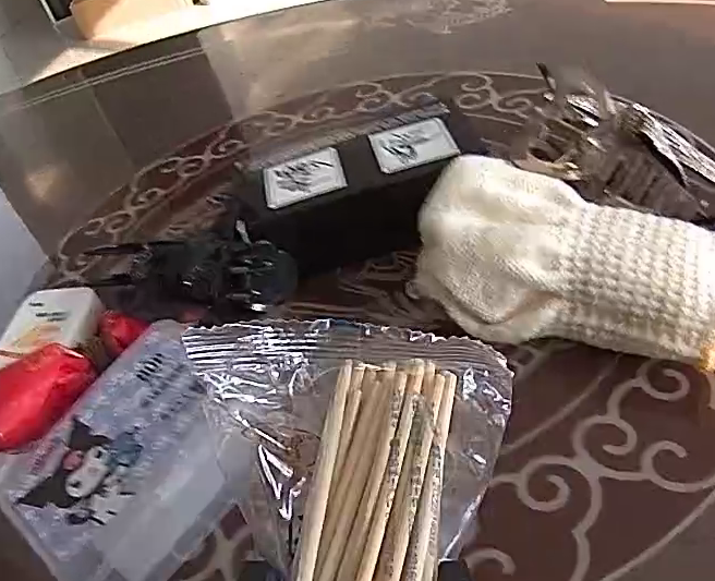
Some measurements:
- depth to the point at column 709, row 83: 12.6 inches
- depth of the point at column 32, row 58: 123.4 inches
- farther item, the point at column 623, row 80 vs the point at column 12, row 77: the point at column 12, row 77
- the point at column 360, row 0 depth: 21.2 inches
